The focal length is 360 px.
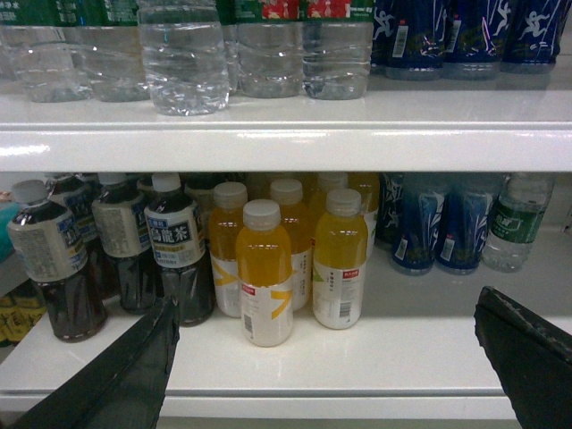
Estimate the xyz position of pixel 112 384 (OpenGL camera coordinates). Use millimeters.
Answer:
(-34, -31, -68)

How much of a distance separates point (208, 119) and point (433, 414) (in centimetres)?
39.2

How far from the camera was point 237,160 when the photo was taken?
0.252 metres

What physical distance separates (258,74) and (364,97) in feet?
0.327

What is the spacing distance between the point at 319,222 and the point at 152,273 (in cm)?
23.5

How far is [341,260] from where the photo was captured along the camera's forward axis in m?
0.418

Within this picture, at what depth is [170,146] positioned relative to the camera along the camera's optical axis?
250mm

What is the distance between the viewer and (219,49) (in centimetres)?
26.7

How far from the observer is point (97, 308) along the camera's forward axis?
18.12 inches

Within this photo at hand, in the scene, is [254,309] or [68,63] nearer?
[68,63]

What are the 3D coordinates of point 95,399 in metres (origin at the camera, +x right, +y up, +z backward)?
(-0.036, -0.032, -0.064)

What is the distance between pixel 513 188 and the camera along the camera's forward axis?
0.541 meters

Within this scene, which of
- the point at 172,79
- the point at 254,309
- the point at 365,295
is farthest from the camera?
the point at 365,295

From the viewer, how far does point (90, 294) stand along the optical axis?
1.460 ft

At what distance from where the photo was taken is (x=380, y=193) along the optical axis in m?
0.621

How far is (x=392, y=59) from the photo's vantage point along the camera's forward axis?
0.436 meters

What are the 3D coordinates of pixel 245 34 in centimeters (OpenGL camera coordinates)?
(-4.1, 16.5, -30.8)

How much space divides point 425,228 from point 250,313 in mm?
294

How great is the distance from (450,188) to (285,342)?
1.060 feet

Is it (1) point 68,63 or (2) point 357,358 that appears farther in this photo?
(2) point 357,358

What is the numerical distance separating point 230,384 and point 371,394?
160 millimetres

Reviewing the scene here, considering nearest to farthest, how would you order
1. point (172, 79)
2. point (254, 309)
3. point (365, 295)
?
point (172, 79)
point (254, 309)
point (365, 295)

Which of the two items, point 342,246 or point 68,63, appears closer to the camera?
point 68,63
